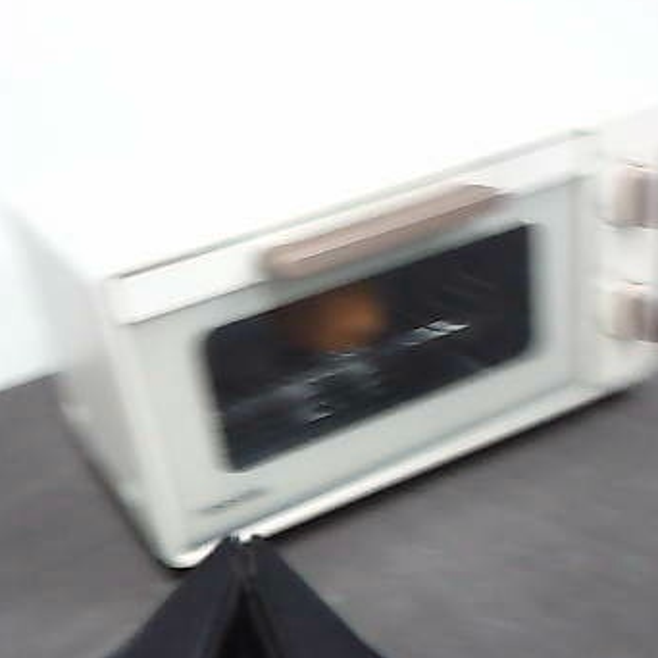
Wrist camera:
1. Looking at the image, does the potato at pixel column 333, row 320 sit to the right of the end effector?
yes
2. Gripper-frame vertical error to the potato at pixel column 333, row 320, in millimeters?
down by 57 millimeters
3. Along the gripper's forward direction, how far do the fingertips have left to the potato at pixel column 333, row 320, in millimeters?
approximately 339 millimeters
